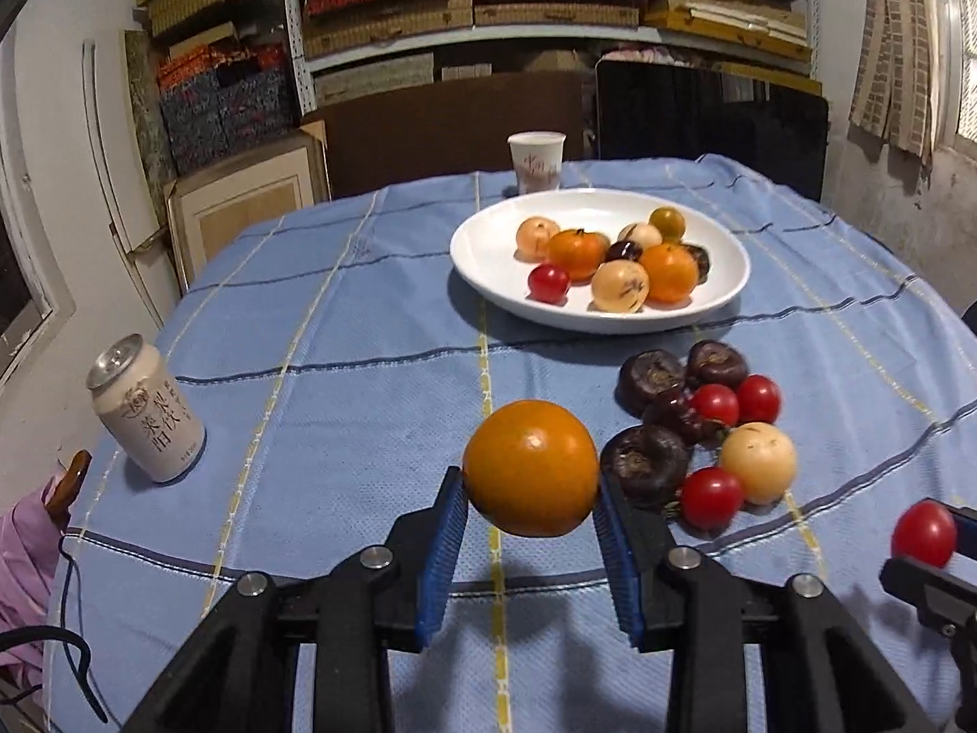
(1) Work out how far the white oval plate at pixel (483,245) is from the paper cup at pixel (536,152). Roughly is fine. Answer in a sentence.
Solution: The white oval plate at pixel (483,245) and the paper cup at pixel (536,152) are 7 inches apart.
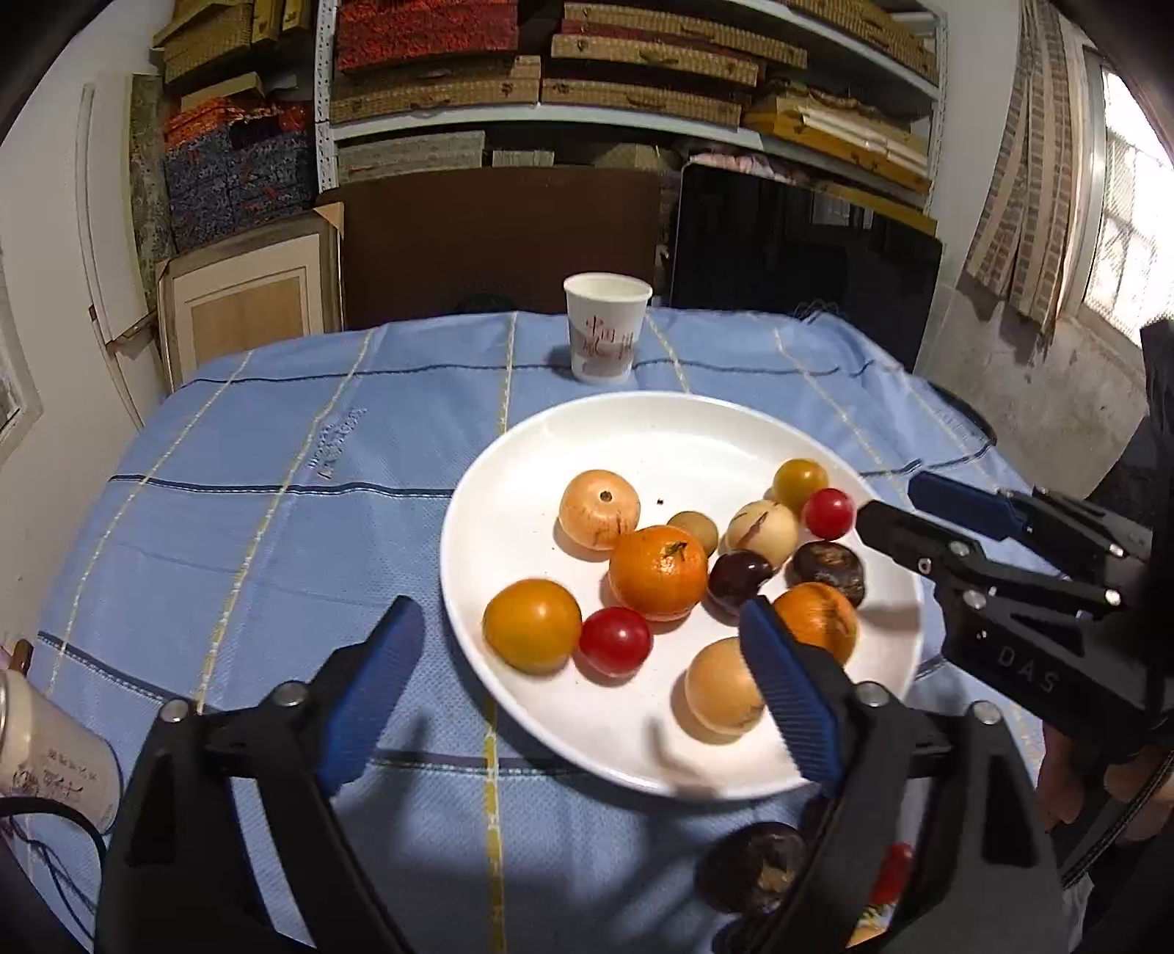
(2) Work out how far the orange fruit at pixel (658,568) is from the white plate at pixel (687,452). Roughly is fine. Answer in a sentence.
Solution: The orange fruit at pixel (658,568) and the white plate at pixel (687,452) are 5 inches apart.
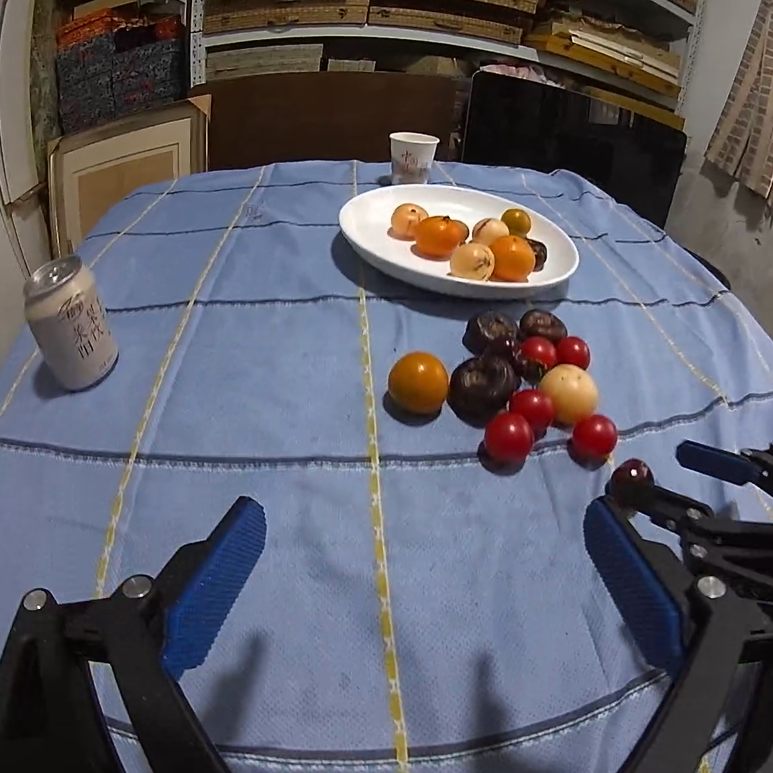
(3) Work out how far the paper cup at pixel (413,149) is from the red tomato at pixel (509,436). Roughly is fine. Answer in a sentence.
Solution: The paper cup at pixel (413,149) and the red tomato at pixel (509,436) are 18 inches apart.
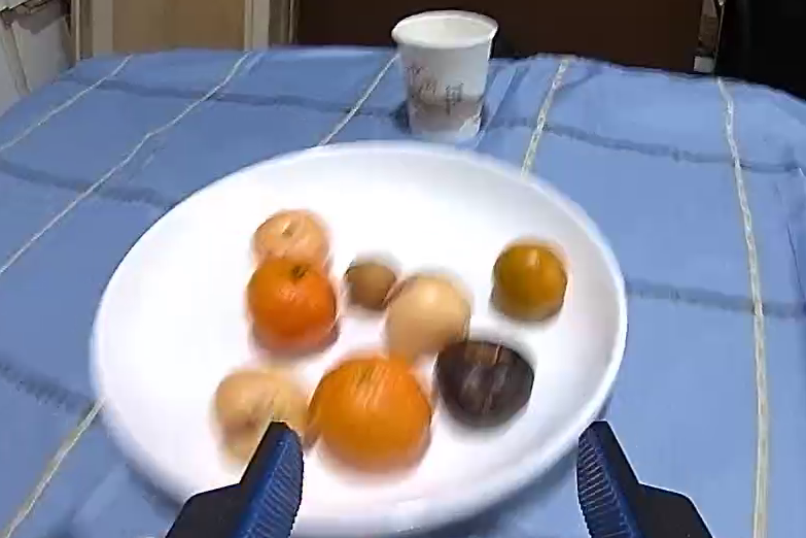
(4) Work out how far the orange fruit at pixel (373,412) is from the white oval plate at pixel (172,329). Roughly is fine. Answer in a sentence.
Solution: The orange fruit at pixel (373,412) and the white oval plate at pixel (172,329) are 5 inches apart.
